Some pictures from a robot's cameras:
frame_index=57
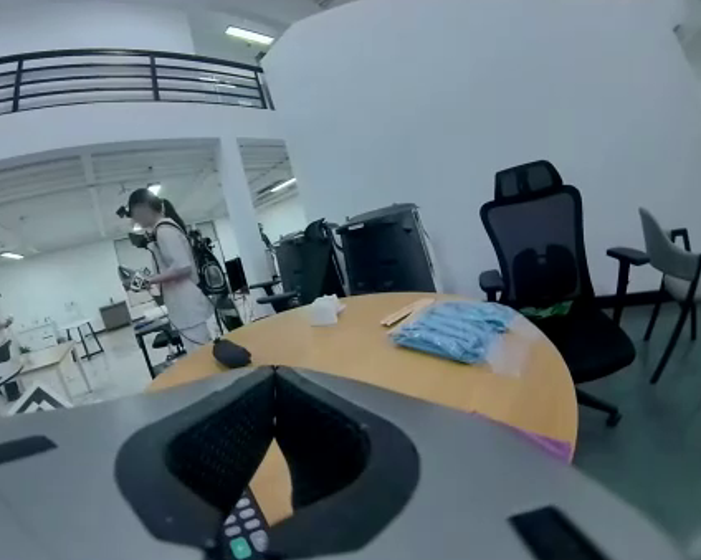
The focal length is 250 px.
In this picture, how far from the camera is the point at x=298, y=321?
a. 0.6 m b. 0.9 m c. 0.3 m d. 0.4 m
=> b
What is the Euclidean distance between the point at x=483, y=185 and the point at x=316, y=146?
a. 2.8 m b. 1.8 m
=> b
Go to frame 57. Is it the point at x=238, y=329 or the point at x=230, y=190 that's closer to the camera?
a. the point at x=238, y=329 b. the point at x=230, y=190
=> a
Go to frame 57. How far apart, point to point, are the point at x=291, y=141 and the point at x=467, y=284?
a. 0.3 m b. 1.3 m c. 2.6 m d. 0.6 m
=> c
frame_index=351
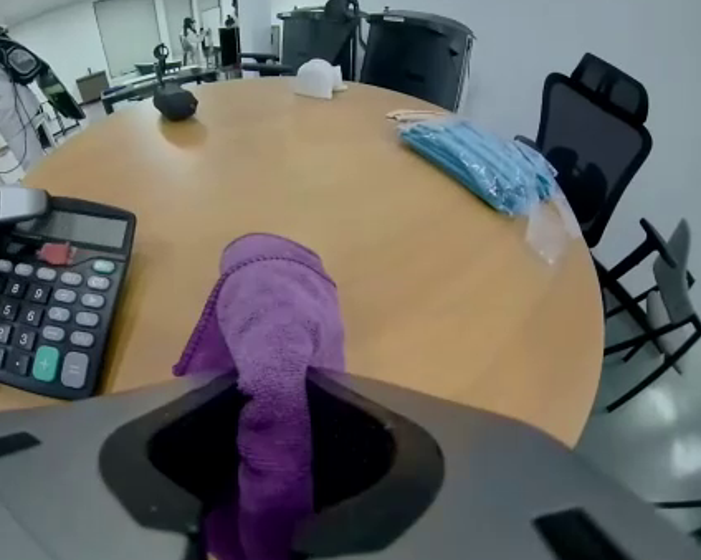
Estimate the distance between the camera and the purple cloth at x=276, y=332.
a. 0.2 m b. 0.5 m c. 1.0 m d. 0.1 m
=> d
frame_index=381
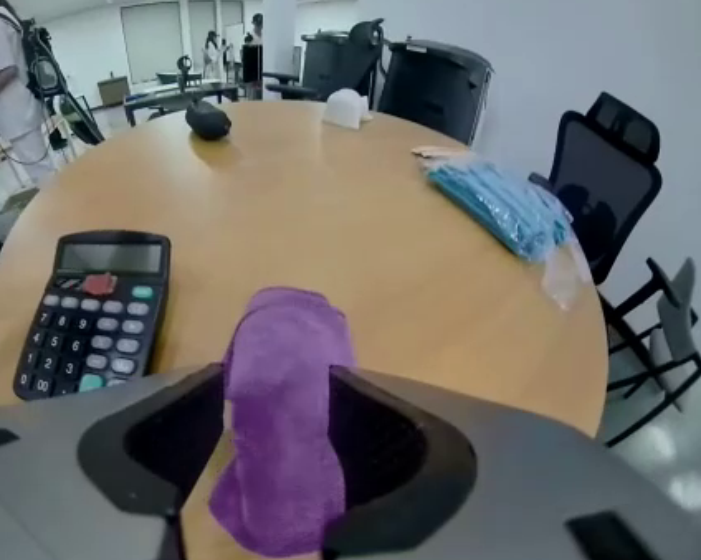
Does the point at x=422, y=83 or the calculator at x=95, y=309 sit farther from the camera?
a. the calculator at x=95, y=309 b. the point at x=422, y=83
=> b
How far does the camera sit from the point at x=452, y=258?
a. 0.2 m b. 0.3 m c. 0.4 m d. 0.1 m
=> b
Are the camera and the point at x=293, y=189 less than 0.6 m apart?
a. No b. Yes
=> b
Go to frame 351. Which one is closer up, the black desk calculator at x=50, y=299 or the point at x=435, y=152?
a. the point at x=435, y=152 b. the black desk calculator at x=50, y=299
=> b
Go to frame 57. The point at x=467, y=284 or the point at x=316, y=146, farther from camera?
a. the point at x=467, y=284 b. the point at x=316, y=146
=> b
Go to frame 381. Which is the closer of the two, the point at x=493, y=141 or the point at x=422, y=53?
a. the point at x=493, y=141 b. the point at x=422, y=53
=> b
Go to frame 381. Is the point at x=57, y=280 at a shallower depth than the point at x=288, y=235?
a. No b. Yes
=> b
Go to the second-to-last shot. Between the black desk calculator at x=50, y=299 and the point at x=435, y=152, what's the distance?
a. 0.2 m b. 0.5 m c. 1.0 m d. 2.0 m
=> b
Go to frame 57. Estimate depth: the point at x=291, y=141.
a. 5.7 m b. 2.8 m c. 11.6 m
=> b
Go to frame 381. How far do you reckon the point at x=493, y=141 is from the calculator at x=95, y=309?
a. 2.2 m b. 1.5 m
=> a
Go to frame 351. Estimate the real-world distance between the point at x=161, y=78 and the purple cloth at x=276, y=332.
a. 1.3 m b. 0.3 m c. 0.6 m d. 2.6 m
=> d
